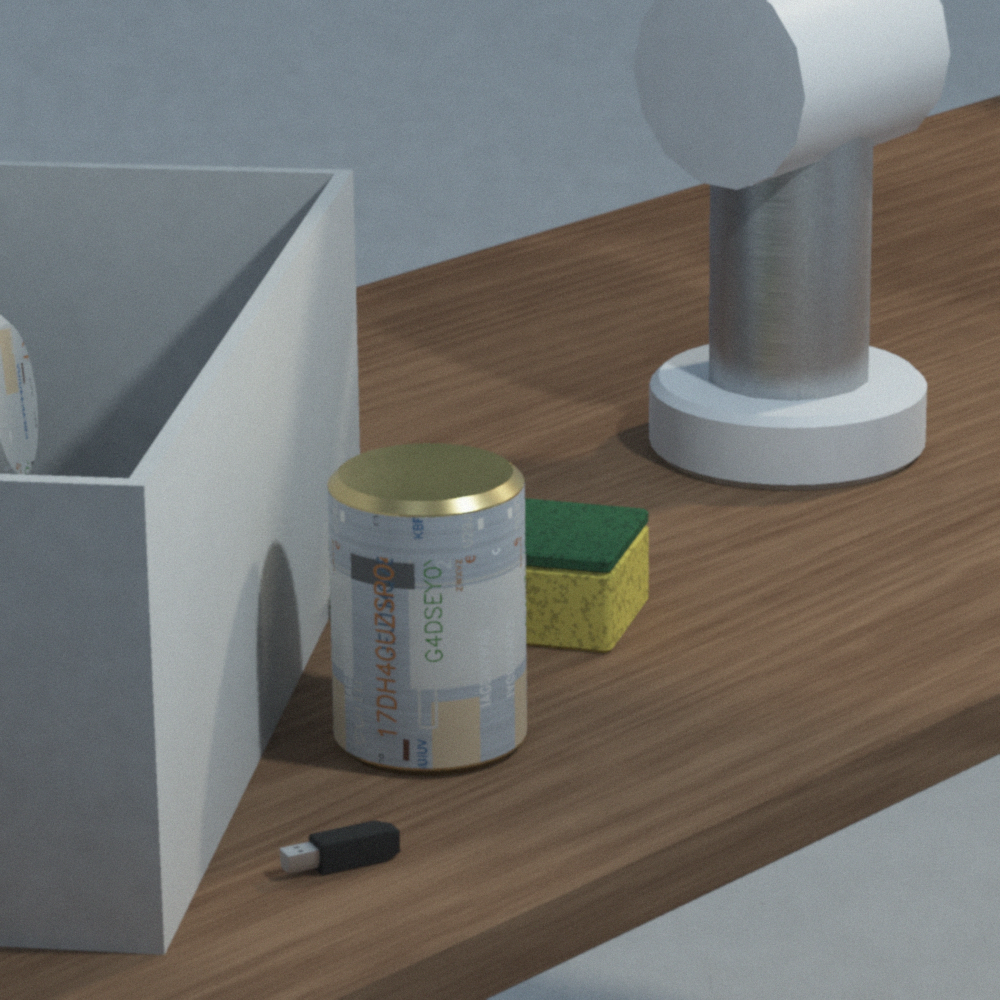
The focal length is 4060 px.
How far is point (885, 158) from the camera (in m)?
2.37
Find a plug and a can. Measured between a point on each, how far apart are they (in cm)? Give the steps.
Plug: at (343, 848), depth ~ 144.5 cm
Can: at (428, 608), depth ~ 150.0 cm
Offset in the image plane ~ 8.9 cm
Depth offset = 150.0 - 144.5 = 5.5 cm
Distance = sqrt(offset in the image plane**2 + depth offset**2) = sqrt(8.9**2 + 5.5**2) = 10.5 cm
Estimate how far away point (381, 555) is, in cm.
149.7
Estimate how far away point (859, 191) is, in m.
1.82
